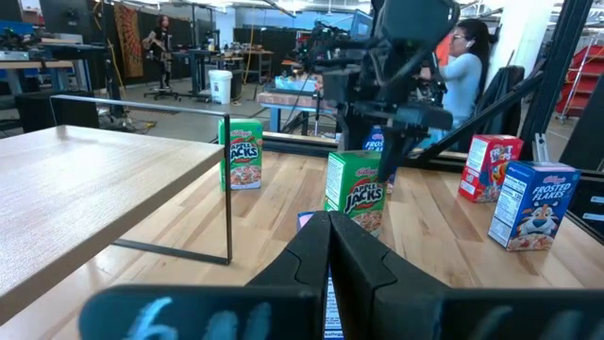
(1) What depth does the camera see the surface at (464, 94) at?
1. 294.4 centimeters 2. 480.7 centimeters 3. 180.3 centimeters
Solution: 3. 180.3 centimeters
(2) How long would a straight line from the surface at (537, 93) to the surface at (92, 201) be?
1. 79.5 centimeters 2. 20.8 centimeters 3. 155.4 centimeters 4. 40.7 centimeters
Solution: 1. 79.5 centimeters
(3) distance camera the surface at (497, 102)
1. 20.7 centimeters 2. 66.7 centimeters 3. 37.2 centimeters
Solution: 2. 66.7 centimeters
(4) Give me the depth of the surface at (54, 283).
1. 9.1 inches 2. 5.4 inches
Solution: 2. 5.4 inches
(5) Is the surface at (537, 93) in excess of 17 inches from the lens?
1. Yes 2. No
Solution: 1. Yes
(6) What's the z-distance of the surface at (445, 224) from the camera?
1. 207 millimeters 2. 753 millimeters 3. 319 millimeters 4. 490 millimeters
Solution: 4. 490 millimeters
